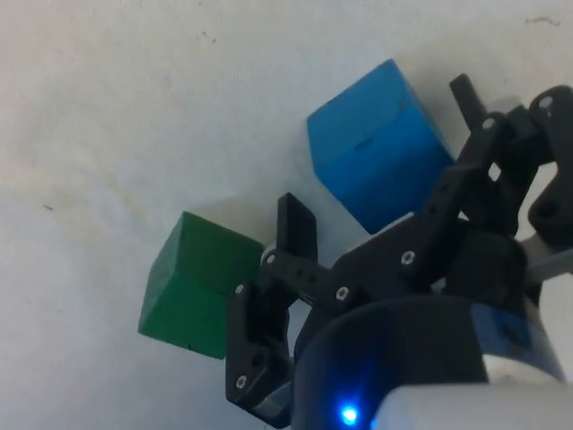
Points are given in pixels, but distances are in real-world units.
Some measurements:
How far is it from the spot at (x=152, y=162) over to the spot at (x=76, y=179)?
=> Straight line: 4.0 cm.
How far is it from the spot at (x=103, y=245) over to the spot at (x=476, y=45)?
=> Straight line: 21.9 cm.
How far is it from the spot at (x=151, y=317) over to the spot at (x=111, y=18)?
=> Straight line: 14.0 cm.
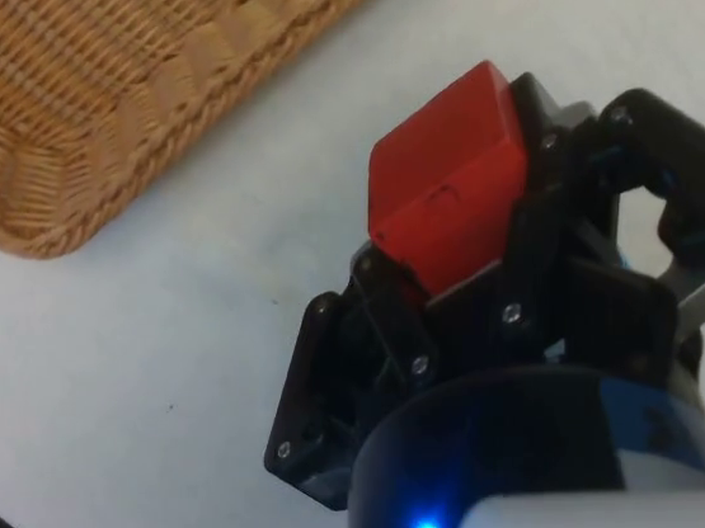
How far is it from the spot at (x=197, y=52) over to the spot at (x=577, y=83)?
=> Straight line: 18.9 cm.
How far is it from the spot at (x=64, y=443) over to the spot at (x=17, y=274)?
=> Straight line: 13.3 cm.
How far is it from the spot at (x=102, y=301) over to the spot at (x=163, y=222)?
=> Straight line: 7.0 cm.
